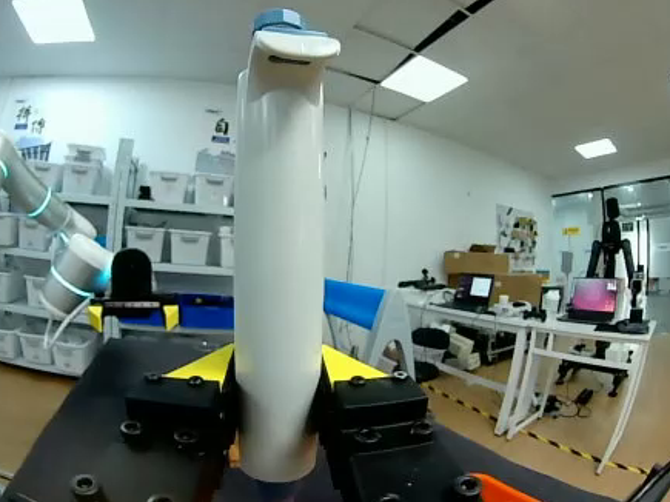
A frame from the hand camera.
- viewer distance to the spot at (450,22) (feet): 5.6
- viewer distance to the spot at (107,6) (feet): 4.2
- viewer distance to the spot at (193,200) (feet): 7.1
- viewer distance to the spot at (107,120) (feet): 7.0
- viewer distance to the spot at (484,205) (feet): 13.5
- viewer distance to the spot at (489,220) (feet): 13.6
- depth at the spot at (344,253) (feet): 10.1
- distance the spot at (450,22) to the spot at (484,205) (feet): 9.3
